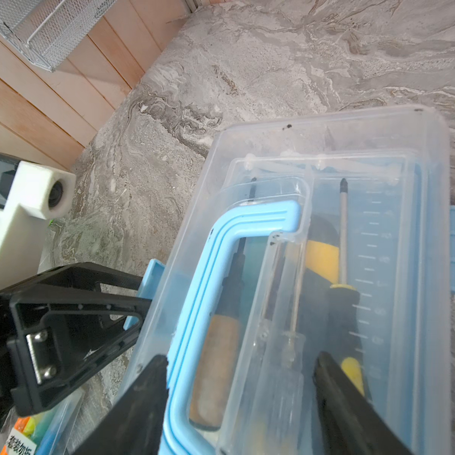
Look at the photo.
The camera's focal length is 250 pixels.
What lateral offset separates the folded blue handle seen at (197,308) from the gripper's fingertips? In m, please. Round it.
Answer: 0.02 m to the left.
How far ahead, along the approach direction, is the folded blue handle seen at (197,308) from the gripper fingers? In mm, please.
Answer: 40 mm.
